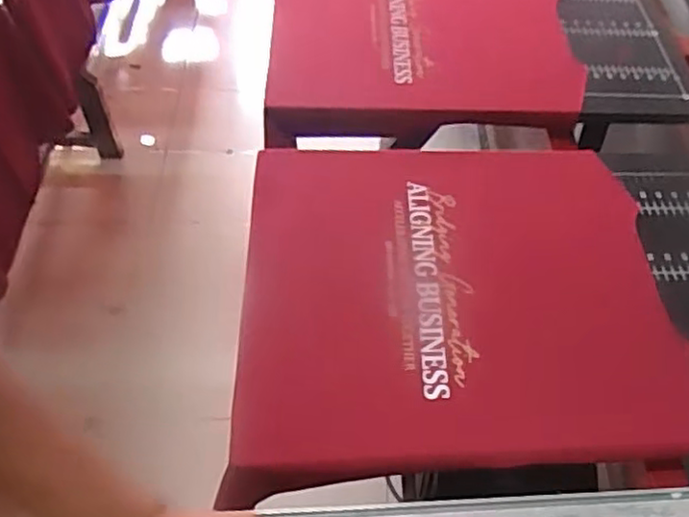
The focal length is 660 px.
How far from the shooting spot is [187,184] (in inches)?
75.73

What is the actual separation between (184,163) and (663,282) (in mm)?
1511

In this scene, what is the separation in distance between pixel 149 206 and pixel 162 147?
0.18m

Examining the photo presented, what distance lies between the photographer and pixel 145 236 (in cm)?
188.4

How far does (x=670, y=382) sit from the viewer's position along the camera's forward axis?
0.58 meters

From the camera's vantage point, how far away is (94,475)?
1.373ft

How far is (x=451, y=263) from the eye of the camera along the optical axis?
68.9 centimetres

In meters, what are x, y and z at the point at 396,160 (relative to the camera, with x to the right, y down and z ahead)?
(0.065, -0.111, 0.782)

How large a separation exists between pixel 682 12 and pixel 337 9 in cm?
58.6

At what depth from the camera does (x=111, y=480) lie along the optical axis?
16.50 inches

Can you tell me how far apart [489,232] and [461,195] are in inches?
2.33

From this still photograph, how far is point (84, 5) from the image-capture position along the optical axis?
4.990ft

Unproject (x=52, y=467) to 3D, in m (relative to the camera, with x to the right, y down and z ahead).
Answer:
(-0.172, 0.128, 0.419)

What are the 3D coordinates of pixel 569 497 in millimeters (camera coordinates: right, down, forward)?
(178, 189, 486)

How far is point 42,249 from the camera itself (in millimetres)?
1826

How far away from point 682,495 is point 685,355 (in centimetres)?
16.6

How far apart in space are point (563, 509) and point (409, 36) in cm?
65.2

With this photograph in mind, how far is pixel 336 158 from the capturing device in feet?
2.64
